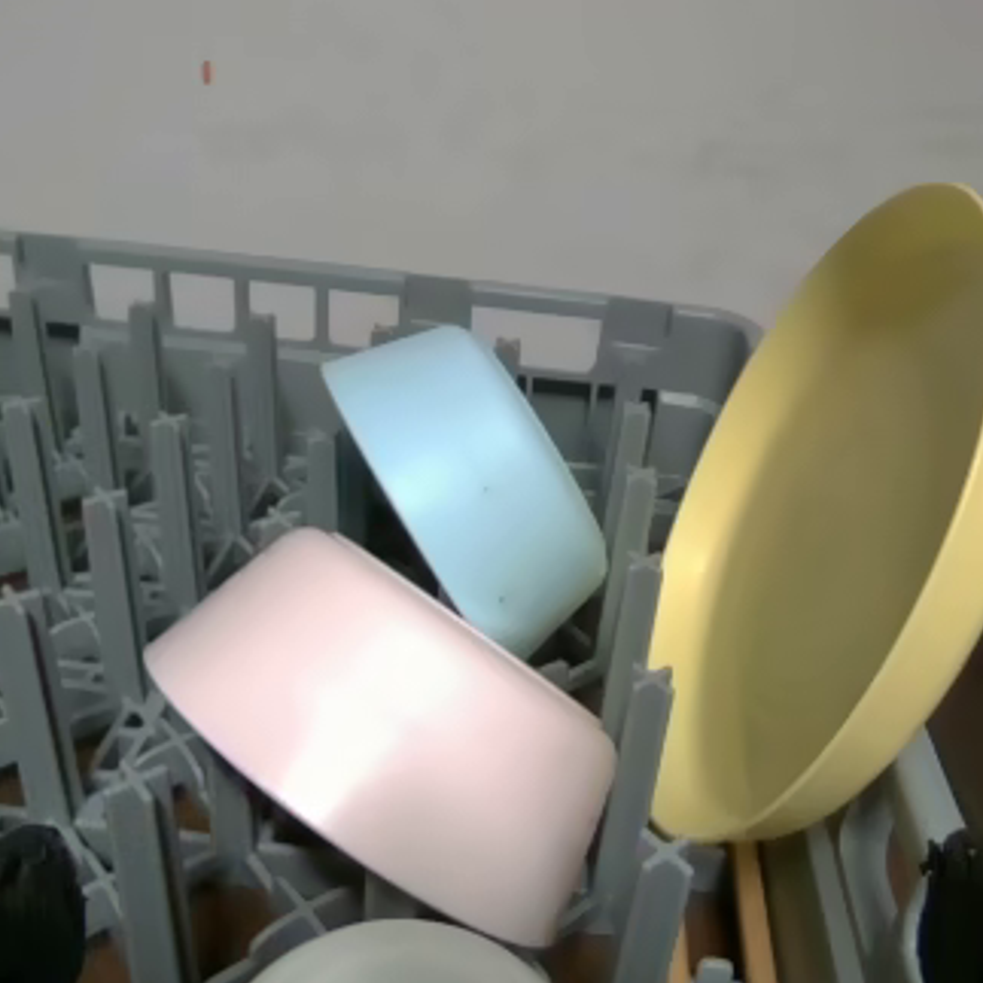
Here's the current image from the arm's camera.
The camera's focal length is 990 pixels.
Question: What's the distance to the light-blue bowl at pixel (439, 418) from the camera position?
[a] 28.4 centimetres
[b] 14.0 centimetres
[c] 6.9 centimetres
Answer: a

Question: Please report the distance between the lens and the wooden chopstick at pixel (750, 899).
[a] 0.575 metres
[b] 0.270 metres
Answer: b

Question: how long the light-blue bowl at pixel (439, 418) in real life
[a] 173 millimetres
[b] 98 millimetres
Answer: b

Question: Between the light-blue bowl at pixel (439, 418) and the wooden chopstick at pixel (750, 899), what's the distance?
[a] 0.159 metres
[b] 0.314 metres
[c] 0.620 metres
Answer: a

